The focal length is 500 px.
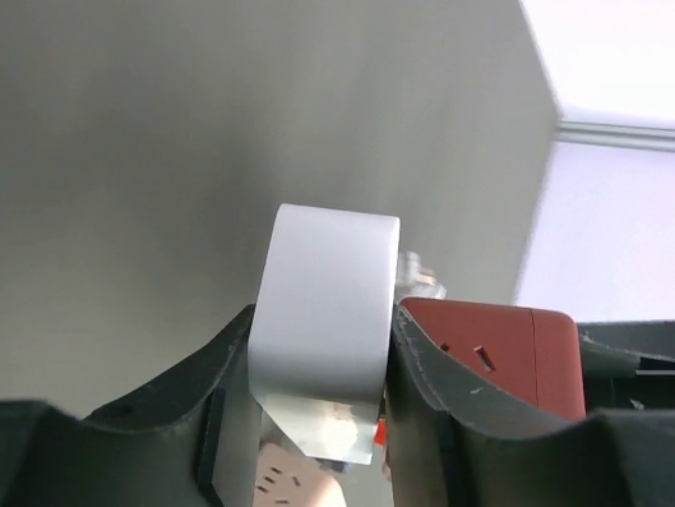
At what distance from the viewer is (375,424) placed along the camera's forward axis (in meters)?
0.128

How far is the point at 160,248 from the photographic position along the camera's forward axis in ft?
0.679

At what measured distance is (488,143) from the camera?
1.810ft

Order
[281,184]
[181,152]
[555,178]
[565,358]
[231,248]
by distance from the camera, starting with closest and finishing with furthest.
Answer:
[565,358] → [181,152] → [231,248] → [281,184] → [555,178]

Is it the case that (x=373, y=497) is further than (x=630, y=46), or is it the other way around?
(x=630, y=46)

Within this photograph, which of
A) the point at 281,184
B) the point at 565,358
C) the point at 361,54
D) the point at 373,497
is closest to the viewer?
the point at 565,358

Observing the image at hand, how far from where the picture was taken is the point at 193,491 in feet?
0.221

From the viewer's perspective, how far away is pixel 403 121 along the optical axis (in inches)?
14.51

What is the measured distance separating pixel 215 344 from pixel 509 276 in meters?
0.750

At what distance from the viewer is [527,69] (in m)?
0.619

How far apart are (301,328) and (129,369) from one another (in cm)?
13.0

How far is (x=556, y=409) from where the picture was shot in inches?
5.84

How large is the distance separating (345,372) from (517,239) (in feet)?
2.387

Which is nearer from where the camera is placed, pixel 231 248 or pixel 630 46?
pixel 231 248

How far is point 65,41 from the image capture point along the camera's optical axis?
0.511 ft

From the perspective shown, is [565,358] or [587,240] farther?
[587,240]

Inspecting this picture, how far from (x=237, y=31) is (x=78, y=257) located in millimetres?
118

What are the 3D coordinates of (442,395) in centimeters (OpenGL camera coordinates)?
(1.7, -2.3, -8.2)

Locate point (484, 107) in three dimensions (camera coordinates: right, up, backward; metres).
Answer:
(0.150, 0.149, -0.513)

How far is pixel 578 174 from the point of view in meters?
0.900

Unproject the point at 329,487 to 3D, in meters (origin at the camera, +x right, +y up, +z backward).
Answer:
(-0.004, -0.132, -0.281)

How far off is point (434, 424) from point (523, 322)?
10.1 centimetres

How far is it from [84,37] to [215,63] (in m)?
0.059
